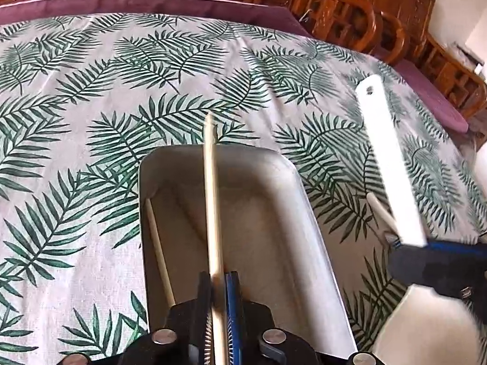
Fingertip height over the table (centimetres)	8.3
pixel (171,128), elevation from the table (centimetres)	0.0
